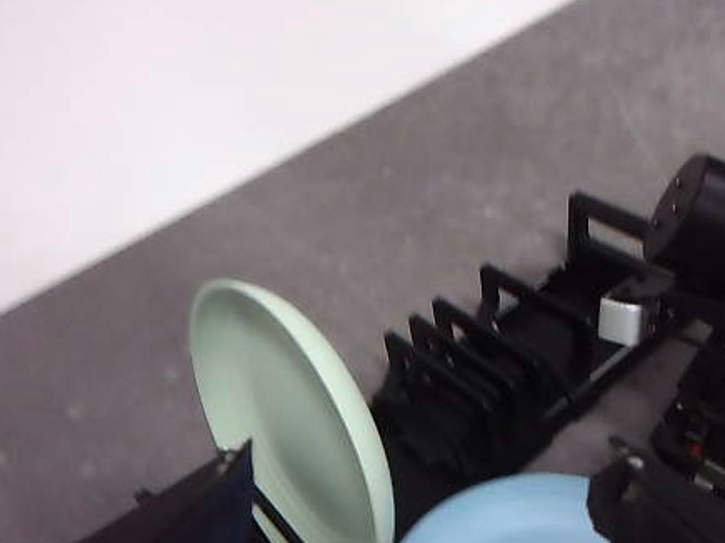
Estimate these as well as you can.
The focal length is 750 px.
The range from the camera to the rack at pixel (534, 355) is 486 mm.
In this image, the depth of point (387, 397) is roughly 558 mm.
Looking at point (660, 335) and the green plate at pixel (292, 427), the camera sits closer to the green plate at pixel (292, 427).
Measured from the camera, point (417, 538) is 469 mm away.
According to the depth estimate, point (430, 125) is 923 mm from the camera.
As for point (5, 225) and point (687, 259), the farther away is point (5, 225).
